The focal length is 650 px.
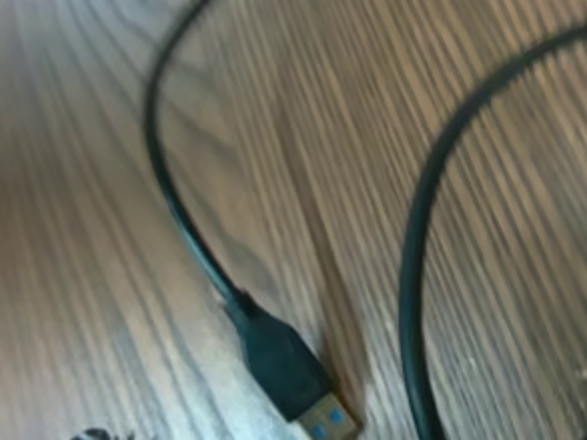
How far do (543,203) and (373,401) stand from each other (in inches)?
2.74

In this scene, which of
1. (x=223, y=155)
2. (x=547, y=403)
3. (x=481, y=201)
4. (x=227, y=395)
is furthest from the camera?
(x=223, y=155)

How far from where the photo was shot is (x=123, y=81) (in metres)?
0.250

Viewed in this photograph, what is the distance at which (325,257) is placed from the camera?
0.628 feet

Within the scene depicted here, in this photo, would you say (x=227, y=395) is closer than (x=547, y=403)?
No

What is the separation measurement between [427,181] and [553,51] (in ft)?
0.163

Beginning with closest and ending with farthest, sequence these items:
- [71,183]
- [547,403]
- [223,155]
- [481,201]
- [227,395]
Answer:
[547,403], [481,201], [227,395], [223,155], [71,183]

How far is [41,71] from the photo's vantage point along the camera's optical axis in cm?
27.5

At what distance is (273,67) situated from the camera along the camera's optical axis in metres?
0.218

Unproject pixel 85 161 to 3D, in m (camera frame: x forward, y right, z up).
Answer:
(0.250, -0.076, 0.022)

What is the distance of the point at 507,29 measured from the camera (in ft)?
0.594

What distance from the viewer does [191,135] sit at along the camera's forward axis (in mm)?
228

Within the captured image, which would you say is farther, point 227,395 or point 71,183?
point 71,183

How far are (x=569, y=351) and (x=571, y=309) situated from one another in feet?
0.034

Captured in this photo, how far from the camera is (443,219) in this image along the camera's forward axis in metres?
0.177

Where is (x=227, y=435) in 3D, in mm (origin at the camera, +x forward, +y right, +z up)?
(193, -19, -63)

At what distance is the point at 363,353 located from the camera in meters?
0.179

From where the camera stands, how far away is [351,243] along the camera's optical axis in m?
0.189

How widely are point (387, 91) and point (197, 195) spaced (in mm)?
72

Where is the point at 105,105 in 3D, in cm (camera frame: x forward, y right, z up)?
(25.2, -7.0, 4.3)

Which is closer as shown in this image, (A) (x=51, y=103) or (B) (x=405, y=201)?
(B) (x=405, y=201)

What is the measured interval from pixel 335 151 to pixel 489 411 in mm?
88

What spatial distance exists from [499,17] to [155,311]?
141 mm
